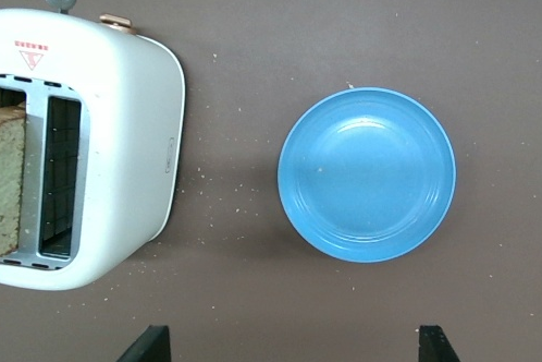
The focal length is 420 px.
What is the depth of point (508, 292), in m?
0.528
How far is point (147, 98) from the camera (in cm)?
36.4
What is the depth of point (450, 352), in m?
0.128
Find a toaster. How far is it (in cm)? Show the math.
Pixel: (99, 87)
Endpoints: (77, 17), (77, 287)
Apparent span = 287 - 17 = 270 px
Real span ≈ 21.2 cm
Distance from the camera = focal length * real span / apparent span = 420 * 21.2 / 270 = 33.0 cm
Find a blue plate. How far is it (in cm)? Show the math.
Pixel: (368, 172)
Endpoints: (304, 237), (429, 112)
Apparent span = sqrt((429 - 304)^2 + (237 - 112)^2) = 177 px
Real span ≈ 19.7 cm
Distance from the camera = focal length * real span / apparent span = 420 * 19.7 / 177 = 46.7 cm
